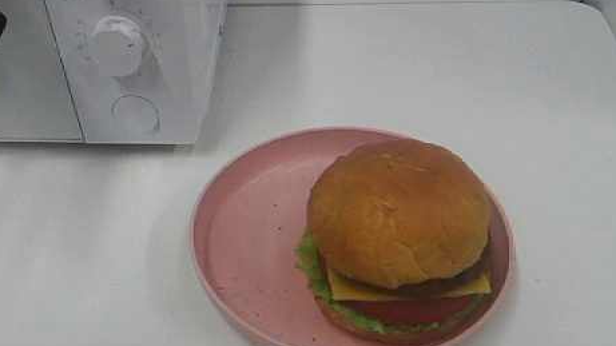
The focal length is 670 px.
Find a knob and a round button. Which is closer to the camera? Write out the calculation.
Knob: pixel (118, 42), depth ≈ 43.3 cm
Round button: pixel (136, 115), depth ≈ 49.7 cm
Depths: 43.3 < 49.7
Answer: knob
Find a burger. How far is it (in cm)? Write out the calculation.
Pixel: (392, 251)
Opposite edges: (391, 141), (394, 342)
Span in the image = √((394 - 391)² + (342 - 141)²) = 201 px
True span ≈ 11.8 cm
Distance from the camera = focal length · true span / span in the image = 670 · 11.8 / 201 = 39.3 cm
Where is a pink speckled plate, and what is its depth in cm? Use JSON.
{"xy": [249, 211], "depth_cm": 47.5}
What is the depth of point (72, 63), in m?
0.465
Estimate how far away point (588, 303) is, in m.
0.405
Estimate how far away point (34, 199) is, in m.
0.515
